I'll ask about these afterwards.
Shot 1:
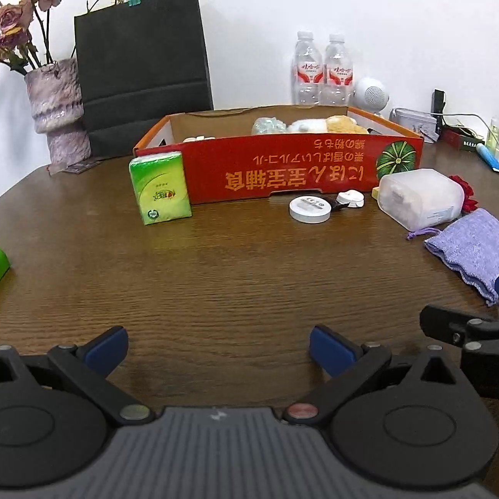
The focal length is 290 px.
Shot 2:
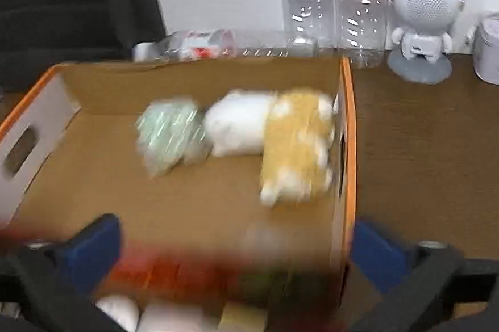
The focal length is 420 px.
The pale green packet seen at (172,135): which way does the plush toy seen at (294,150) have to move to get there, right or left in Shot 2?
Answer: left
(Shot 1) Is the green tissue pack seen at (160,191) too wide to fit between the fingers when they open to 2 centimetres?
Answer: yep
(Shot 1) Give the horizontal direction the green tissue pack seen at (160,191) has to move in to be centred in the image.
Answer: right
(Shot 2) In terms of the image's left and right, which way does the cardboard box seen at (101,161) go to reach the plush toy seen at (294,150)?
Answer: right
